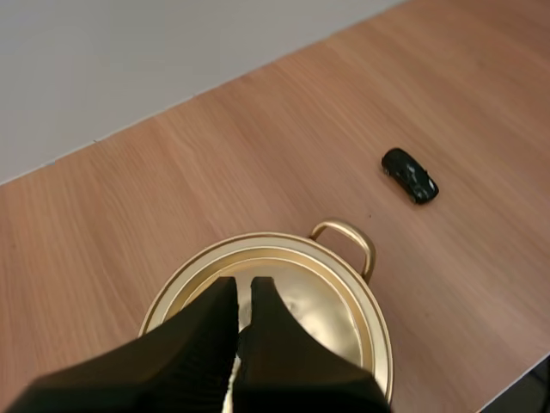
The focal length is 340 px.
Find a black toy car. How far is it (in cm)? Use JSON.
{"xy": [400, 165], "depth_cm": 34.4}
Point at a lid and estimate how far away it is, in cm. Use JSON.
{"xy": [325, 294], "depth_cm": 24.3}
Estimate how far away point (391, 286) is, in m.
0.303
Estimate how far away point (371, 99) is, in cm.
41.8
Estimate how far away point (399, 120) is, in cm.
39.9
